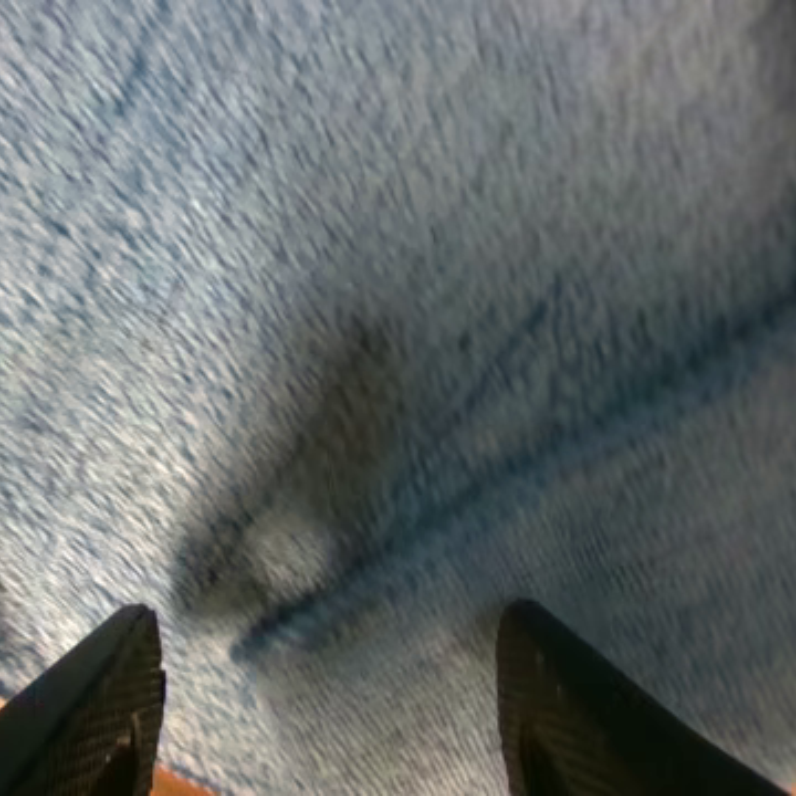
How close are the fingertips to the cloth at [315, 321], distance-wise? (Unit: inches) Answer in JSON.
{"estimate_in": 1.7}

